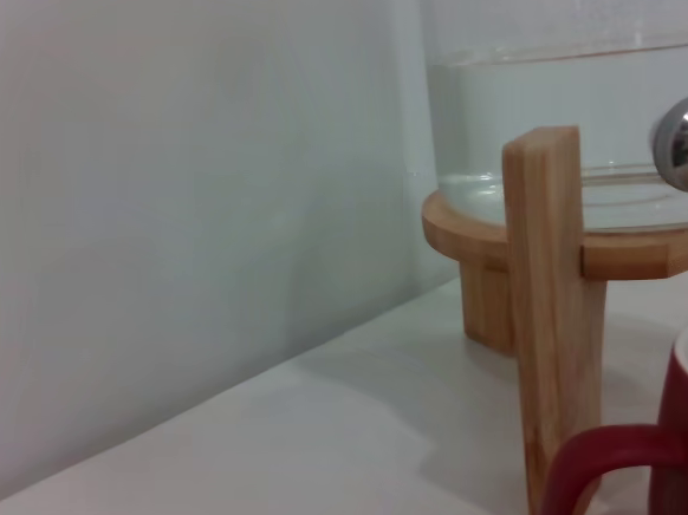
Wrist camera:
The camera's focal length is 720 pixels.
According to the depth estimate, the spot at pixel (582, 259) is 24.9 cm from the camera.
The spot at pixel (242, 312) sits 42.2 cm from the camera.
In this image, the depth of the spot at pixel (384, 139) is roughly 48.1 cm.
